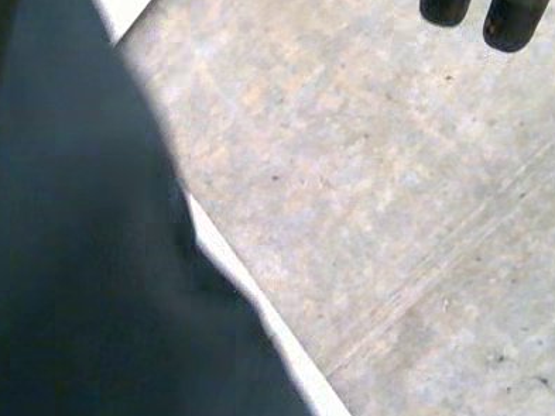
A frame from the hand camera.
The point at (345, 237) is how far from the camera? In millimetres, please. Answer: 621
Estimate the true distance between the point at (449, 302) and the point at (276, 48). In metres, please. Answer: 0.377
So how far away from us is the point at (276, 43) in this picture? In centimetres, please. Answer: 70.9
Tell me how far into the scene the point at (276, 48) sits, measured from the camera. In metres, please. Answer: 0.707
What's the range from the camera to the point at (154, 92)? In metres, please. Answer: 0.801
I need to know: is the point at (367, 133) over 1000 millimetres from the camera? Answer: Nope
